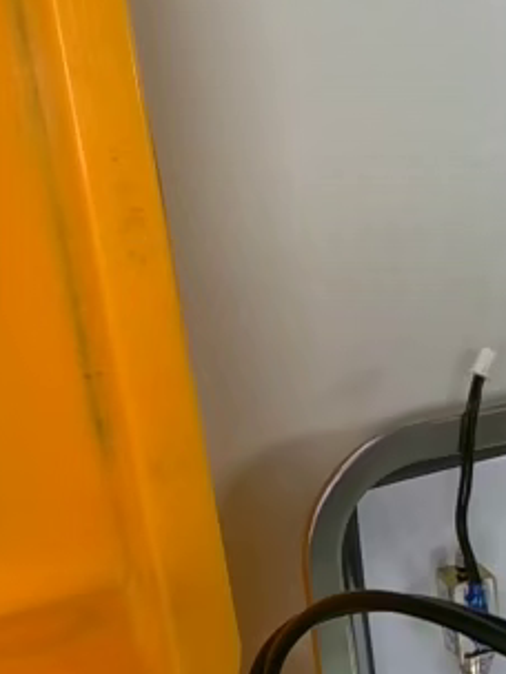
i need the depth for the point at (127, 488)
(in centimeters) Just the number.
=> 22.5
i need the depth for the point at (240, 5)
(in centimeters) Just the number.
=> 25.5
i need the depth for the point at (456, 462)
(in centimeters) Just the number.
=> 27.5
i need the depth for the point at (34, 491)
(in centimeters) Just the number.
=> 25.5
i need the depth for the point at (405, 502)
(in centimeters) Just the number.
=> 28.1
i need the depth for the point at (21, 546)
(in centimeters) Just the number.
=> 25.6
